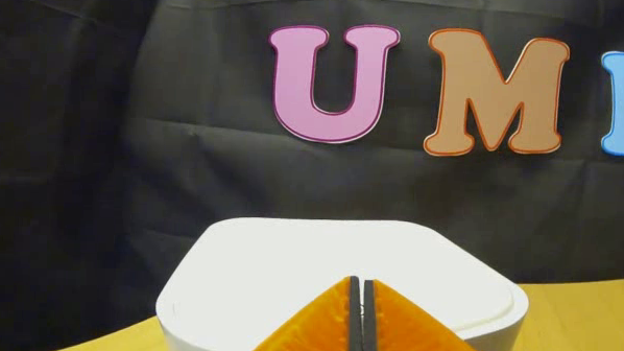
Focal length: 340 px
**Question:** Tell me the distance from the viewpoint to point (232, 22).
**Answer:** 729 millimetres

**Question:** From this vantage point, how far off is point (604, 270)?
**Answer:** 579 millimetres

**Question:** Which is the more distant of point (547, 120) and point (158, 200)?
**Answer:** point (158, 200)

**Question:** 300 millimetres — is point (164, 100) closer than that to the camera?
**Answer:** no

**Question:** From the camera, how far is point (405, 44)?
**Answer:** 610 millimetres

